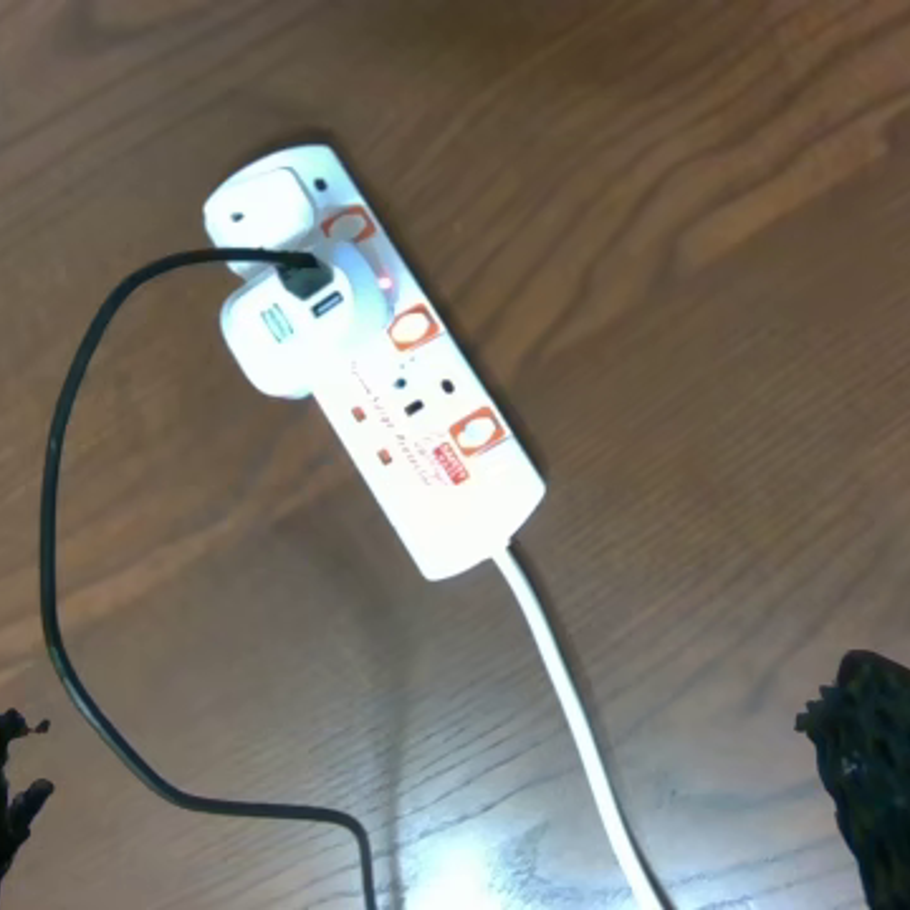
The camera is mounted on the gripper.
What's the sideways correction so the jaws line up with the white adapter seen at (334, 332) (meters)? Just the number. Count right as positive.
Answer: -0.021
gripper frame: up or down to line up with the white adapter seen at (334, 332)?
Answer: down
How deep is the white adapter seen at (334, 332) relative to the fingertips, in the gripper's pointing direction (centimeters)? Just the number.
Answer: 25.2
